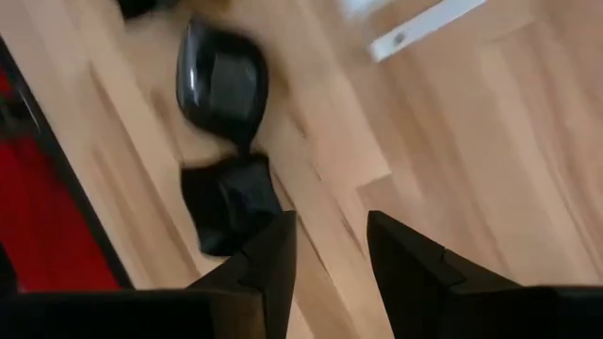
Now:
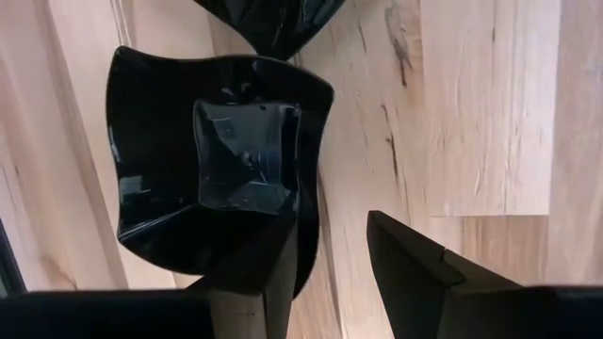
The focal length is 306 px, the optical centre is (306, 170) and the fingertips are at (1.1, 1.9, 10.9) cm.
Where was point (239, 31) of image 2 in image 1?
[227, 137]
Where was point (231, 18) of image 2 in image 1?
[222, 135]
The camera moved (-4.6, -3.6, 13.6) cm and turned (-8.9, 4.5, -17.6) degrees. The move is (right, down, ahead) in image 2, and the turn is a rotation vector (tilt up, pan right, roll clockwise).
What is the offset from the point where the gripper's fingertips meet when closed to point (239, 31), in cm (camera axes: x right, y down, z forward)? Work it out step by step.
Same point in image 1: (227, 137)
Lens distortion: small, but there's too little parallax to triangulate reliably
Depth by eye: about 11.7 cm
Right of the camera = (x - centre x) * depth / focal length = (239 - 306) * 11.7 / 306 = -2.6 cm
Down from the camera = (y - centre y) * depth / focal length = (31 - 170) * 11.7 / 306 = -5.3 cm
Offset = (right, down, depth) - fingertips = (-2.6, -5.3, 11.7) - (1.1, 1.9, 10.9) = (-3.7, -7.2, 0.8) cm
Between the fingers? no
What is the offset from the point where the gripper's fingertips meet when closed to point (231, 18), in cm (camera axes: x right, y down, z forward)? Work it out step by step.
Same point in image 1: (222, 135)
Lens distortion: small
Without the rotation = (222, 135) rotated by (8.9, -4.5, 17.6) degrees = (215, 55)
Shift in y = 55 - 18 = 37 px
Pixels from centre = 55 - 170 = -115 px
Depth = (focal length * move down - pixels from centre * move ahead) / shift = (306 * (-3.6) - (-115) * 13.6) / 37 = (-1101.6 - (-1564)) / 37 = 462.4 / 37 = 12.5 cm
Right of the camera: about -3.1 cm
Down from the camera: about -6.4 cm
Offset = (right, down, depth) - fingertips = (-3.1, -6.4, 12.5) - (1.1, 1.9, 10.9) = (-4.2, -8.3, 1.6) cm
Between the fingers? no
